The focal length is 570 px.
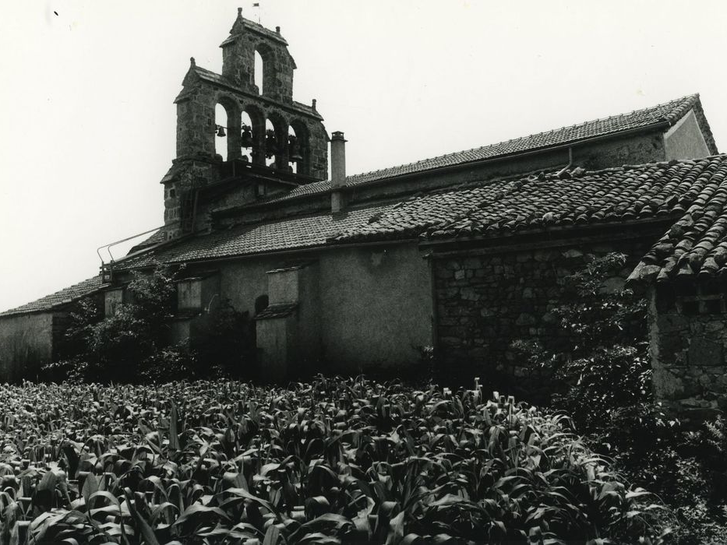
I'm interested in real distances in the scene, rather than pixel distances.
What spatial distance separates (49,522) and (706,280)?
722 cm

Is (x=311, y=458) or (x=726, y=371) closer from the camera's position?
(x=311, y=458)

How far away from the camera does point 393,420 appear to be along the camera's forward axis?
6279mm

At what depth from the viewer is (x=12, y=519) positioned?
356cm

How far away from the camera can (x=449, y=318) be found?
10.4m

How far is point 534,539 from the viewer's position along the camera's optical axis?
3.52m

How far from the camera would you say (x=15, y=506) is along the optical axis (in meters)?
3.58

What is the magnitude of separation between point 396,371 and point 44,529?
8.57 m

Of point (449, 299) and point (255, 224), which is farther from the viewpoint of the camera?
point (255, 224)

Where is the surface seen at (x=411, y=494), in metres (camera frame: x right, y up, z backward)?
(0.30, -1.42, -3.64)

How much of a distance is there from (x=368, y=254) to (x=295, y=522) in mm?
9702

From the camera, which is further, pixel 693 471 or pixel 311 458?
pixel 693 471

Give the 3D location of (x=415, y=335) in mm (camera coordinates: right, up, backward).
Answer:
(1073, -1303, -11680)

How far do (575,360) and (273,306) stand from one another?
24.4ft

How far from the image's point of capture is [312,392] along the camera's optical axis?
8138 millimetres

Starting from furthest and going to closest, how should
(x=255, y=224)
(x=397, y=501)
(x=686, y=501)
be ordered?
(x=255, y=224)
(x=686, y=501)
(x=397, y=501)

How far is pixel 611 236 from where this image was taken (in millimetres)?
8821

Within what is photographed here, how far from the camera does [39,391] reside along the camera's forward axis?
41.8 feet

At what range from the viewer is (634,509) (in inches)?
164

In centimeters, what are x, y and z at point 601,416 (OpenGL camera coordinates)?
(307, -187, -729)

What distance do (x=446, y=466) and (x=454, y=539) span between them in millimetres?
1116

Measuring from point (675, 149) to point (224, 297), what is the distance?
1259 centimetres

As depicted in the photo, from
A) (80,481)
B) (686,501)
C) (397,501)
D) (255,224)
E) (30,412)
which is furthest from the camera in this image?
(255,224)
